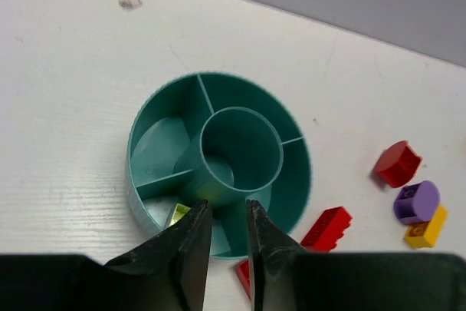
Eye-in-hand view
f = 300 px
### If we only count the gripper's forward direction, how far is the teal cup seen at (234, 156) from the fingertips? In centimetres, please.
10.7 cm from the fingertips.

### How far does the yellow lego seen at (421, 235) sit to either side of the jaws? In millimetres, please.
For the yellow lego seen at (421, 235): 239 mm to the right.

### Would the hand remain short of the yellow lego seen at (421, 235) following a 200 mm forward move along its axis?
no

